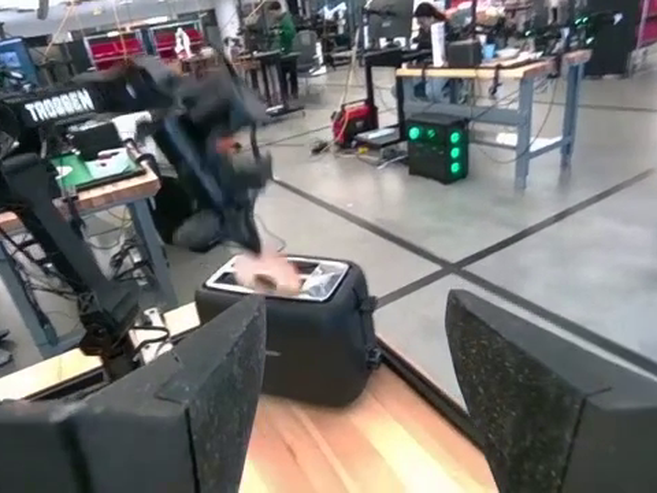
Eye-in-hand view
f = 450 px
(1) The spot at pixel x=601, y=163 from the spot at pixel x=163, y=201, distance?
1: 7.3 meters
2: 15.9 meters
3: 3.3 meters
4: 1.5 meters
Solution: 3
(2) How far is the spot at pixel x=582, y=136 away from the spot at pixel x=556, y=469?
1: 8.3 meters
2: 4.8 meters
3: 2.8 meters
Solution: 2
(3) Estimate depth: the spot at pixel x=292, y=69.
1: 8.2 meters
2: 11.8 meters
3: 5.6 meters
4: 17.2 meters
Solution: 3
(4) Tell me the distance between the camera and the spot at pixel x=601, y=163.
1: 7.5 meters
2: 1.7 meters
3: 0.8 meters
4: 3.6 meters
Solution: 4
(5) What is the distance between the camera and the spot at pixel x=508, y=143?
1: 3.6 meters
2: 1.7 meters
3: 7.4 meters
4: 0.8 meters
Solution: 1
